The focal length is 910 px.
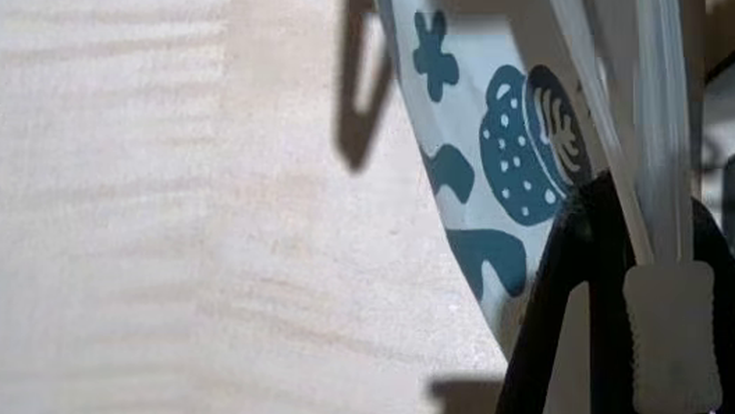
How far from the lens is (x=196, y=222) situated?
0.247 m

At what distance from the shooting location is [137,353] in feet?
0.797

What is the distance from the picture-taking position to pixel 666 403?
0.247ft

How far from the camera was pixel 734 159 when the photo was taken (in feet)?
2.358

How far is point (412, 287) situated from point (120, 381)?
0.250ft

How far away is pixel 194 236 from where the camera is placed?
0.246m

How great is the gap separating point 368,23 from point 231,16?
37 mm

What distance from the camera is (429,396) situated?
0.227m

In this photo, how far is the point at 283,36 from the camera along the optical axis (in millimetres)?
253

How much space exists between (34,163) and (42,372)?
0.054 meters

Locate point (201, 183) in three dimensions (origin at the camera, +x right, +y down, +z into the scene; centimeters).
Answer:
(-4.1, -0.6, 24.9)

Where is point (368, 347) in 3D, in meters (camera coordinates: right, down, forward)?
(0.001, 0.036, 0.232)

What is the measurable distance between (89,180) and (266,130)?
47mm

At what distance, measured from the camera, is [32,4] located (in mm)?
267

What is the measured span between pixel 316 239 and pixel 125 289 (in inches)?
1.96

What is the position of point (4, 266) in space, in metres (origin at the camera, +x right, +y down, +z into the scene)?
(-0.090, 0.016, 0.254)

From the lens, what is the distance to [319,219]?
241mm

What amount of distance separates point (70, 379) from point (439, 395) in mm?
92
